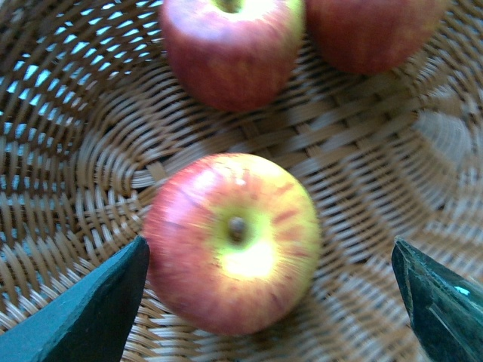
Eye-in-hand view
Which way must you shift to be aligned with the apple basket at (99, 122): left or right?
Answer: left
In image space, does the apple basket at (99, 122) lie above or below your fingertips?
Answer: above
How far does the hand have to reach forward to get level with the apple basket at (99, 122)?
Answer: 9.4 cm
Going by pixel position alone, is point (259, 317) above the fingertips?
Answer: no
